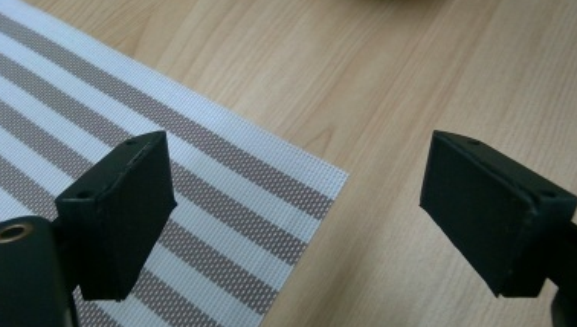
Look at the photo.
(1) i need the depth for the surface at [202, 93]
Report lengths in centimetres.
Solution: about 17.6 centimetres
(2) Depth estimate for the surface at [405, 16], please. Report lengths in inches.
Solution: about 7.6 inches
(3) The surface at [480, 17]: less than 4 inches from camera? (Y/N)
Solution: N
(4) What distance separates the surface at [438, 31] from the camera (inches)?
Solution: about 7.3 inches
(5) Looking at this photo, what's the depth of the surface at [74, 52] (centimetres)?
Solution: about 19.3 centimetres
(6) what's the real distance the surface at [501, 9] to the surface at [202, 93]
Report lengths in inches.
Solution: about 6.9 inches
